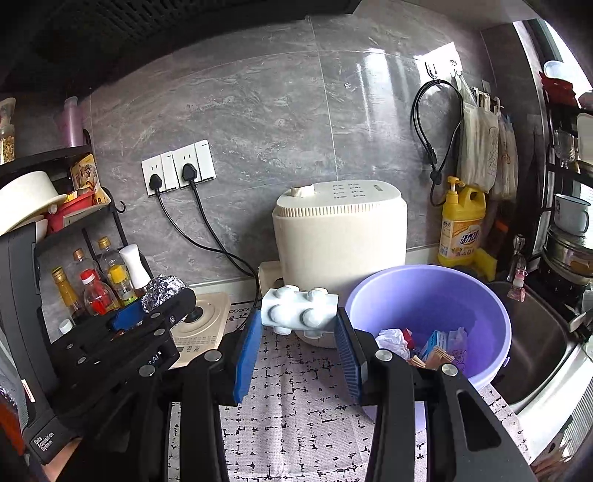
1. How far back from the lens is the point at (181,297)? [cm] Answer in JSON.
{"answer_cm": 15.2}
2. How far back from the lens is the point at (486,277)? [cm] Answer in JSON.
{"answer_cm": 44.7}
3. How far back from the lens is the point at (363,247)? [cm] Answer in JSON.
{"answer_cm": 28.2}
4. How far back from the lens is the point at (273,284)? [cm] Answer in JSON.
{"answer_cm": 44.4}
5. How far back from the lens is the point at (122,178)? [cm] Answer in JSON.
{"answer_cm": 41.8}
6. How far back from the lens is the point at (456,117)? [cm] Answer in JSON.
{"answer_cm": 40.6}
